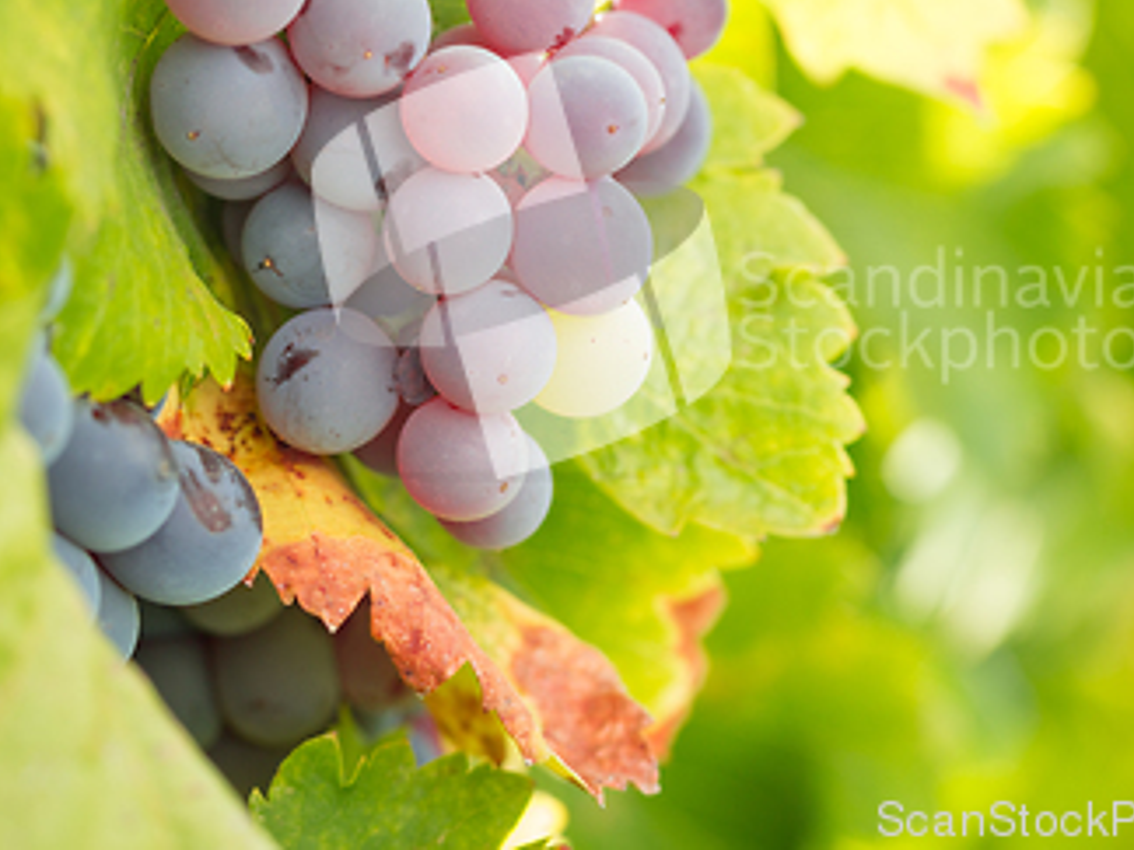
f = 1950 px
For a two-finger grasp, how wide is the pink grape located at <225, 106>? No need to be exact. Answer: 14 mm.
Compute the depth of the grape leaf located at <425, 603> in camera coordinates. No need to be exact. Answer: 194 mm.
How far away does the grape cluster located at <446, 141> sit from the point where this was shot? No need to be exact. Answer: 188 mm.
